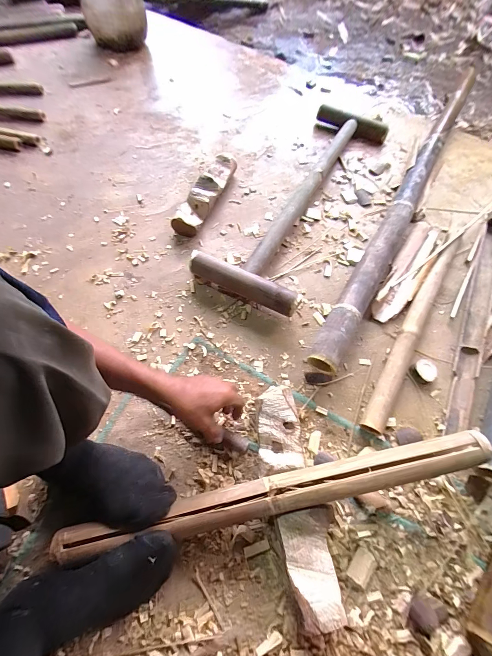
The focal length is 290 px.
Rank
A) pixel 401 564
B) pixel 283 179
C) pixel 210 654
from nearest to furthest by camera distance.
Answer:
pixel 210 654 < pixel 401 564 < pixel 283 179

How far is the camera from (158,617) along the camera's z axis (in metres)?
0.419

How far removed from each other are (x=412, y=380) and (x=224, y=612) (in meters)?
0.521

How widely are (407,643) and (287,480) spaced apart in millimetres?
285

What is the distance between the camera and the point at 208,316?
0.651 m

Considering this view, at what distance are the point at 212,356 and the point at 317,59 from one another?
74.32 inches

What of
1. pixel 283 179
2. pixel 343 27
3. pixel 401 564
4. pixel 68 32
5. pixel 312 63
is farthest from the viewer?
pixel 343 27

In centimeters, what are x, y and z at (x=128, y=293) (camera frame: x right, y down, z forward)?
(-26.9, -8.0, 66.4)

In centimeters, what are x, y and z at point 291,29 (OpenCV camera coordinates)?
(26.4, -172.4, 167.2)

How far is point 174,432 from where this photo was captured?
0.533 meters

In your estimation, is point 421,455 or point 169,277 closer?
point 421,455

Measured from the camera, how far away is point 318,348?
1.833 feet

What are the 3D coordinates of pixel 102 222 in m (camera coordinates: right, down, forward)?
(-0.377, -0.278, 0.760)

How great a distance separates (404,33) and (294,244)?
6.754 feet

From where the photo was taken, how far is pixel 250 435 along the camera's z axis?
54.4cm

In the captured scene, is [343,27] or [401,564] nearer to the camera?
[401,564]

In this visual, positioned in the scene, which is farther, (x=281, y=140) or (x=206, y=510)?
(x=281, y=140)

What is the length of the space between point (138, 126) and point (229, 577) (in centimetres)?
119.7

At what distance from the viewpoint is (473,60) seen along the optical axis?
167.2 centimetres

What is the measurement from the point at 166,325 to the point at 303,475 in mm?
402

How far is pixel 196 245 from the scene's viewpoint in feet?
2.428

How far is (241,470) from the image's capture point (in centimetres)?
51.2

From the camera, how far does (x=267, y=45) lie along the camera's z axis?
164.9 centimetres
